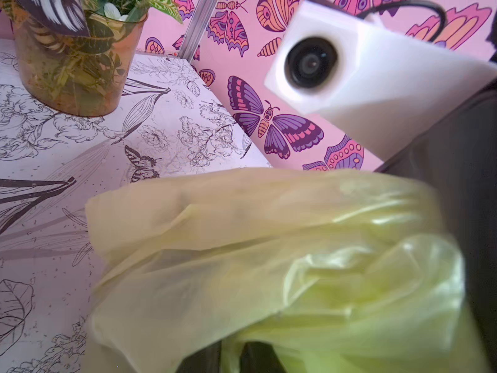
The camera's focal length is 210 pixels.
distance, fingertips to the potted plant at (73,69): 365 millimetres
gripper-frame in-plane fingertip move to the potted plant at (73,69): left 224 millimetres / up 89 millimetres
